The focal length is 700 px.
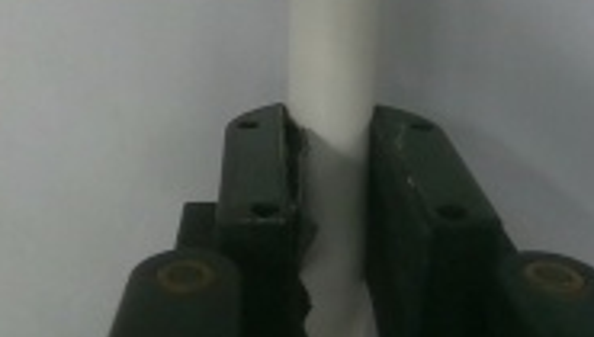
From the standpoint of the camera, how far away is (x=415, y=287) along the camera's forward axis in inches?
3.01

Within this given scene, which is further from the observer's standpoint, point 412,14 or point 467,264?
point 412,14

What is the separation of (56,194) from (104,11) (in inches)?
1.36

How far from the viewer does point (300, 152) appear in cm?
9.2

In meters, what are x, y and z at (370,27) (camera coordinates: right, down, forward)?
(0.009, -0.018, 0.089)

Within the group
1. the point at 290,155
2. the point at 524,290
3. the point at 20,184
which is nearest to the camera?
the point at 524,290

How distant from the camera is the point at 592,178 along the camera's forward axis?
12.9 centimetres

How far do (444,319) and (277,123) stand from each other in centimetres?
3.3

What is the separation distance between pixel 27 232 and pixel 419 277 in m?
0.079

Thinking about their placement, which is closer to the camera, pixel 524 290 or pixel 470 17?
pixel 524 290

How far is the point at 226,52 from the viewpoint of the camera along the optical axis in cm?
12.6

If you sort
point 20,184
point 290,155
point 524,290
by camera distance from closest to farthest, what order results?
point 524,290, point 290,155, point 20,184

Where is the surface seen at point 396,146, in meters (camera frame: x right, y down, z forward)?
(0.012, -0.003, 0.088)

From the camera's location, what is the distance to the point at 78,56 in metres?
0.125

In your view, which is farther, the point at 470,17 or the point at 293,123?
the point at 470,17

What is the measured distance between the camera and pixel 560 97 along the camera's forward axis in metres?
0.129

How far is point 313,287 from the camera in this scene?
0.092m

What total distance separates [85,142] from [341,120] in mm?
57

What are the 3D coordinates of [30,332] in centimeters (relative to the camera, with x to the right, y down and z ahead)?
(-4.8, 2.9, 12.5)

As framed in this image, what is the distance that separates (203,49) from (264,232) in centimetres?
6.0

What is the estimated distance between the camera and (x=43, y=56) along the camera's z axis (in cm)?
12.4

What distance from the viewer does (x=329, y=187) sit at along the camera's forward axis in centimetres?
9.1
